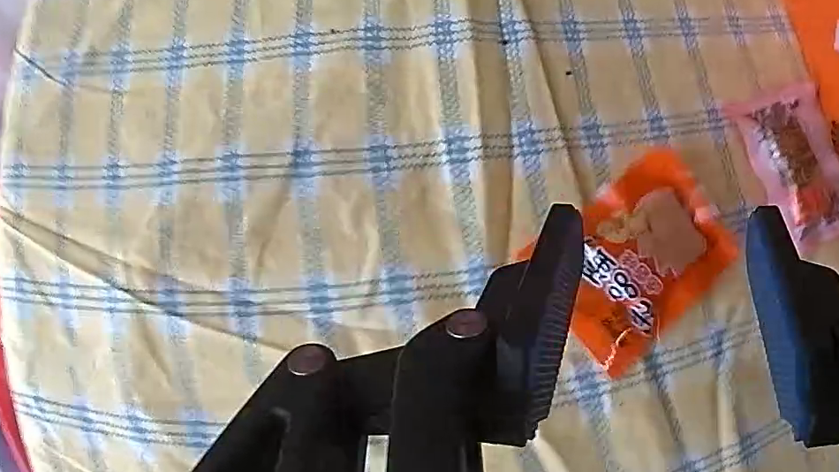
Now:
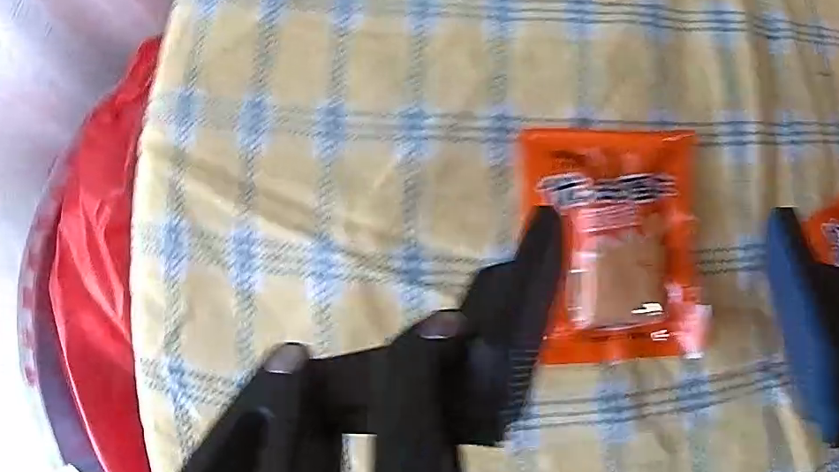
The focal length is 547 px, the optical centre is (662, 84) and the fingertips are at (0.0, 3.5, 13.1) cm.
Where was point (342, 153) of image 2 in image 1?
[119, 202]
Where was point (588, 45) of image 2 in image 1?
[310, 76]
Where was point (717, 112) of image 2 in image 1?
[437, 130]
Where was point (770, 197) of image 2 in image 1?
[497, 214]
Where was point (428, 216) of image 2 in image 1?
[179, 254]
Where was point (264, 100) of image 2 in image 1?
[67, 161]
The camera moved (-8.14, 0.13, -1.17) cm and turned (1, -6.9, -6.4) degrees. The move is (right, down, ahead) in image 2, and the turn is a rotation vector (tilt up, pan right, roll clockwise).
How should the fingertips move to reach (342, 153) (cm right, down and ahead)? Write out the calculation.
Match in image 1: (119, 202)
Lens distortion: too large to triangulate
Estimated depth ~ 15.2 cm
Right of the camera ~ -10.2 cm
Down from the camera ~ 2.2 cm
From the fingertips = (right, down, depth) - fingertips = (-10.2, 2.2, 15.2) - (0.0, 3.5, 13.1) = (-10.2, -1.3, 2.1) cm
Between the fingers? no
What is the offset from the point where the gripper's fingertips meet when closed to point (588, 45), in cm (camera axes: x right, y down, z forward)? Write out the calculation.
Match in image 1: (310, 76)
Lens distortion: too large to triangulate
Estimated depth ~ 19.8 cm
Right of the camera = (x - centre x) * depth / focal length = (588 - 662) * 19.8 / 547 = -2.7 cm
Down from the camera = (y - centre y) * depth / focal length = (45 - 84) * 19.8 / 547 = -1.4 cm
From the fingertips = (right, down, depth) - fingertips = (-2.7, -1.4, 19.8) - (0.0, 3.5, 13.1) = (-2.7, -4.9, 6.7) cm
Between the fingers? no
